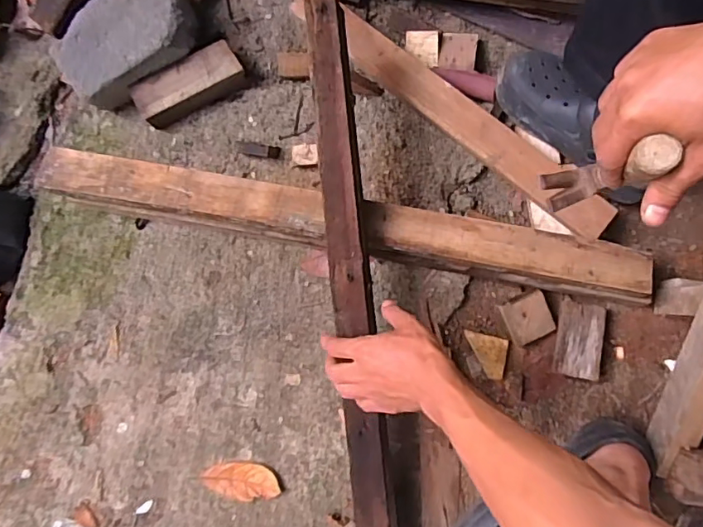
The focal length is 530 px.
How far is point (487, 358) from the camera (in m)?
0.716
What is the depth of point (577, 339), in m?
0.697
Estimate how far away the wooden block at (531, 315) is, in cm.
72.7
